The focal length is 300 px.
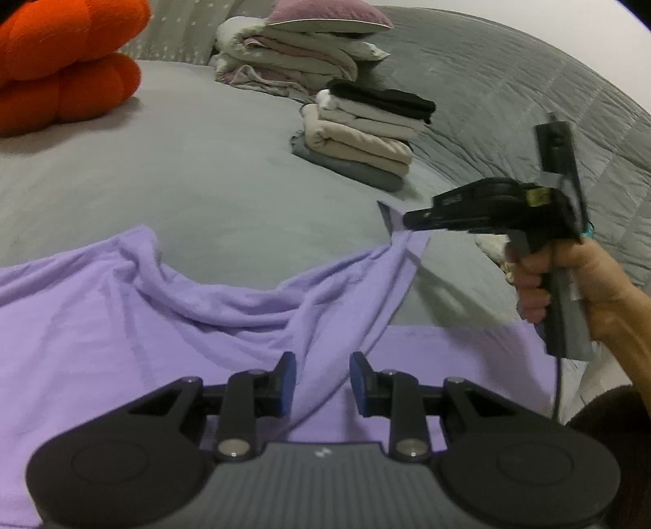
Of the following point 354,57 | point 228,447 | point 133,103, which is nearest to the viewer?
point 228,447

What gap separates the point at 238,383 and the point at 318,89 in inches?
43.92

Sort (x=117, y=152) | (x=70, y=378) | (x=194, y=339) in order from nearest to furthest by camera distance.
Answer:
1. (x=70, y=378)
2. (x=194, y=339)
3. (x=117, y=152)

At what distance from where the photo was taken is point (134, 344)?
0.138 metres

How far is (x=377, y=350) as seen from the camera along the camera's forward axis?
213 millimetres

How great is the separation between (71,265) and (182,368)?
0.104 metres

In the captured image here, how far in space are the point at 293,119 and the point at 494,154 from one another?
0.548 meters

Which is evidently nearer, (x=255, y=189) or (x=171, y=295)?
(x=171, y=295)

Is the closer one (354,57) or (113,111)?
(113,111)

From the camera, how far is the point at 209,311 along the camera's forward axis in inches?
6.63

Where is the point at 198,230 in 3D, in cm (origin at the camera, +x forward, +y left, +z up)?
(23.2, 10.2, 4.6)

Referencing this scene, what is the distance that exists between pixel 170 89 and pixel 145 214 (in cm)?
57.8

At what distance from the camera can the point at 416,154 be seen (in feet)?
2.788

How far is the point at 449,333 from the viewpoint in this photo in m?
0.268

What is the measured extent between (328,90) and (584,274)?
1.547 ft

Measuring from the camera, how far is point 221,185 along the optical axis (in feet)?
0.983

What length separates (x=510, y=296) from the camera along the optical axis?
415 mm

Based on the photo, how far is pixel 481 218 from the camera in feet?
0.659

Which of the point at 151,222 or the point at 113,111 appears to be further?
the point at 113,111

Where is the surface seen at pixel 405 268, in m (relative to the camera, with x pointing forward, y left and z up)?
(0.313, -0.087, 0.019)

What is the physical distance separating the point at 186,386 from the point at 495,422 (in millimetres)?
91

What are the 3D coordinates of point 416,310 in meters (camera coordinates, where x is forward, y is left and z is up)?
(0.275, -0.088, -0.022)

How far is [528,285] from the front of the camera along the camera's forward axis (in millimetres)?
196
